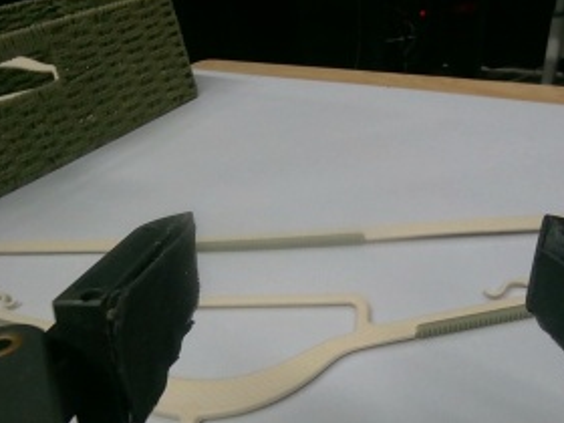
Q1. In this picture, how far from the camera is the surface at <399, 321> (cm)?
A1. 21.3

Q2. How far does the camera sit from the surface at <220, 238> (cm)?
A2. 29.8

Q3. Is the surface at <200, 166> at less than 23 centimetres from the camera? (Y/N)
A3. N

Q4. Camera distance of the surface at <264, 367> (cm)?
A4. 20.9

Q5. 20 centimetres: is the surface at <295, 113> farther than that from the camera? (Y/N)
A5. Y

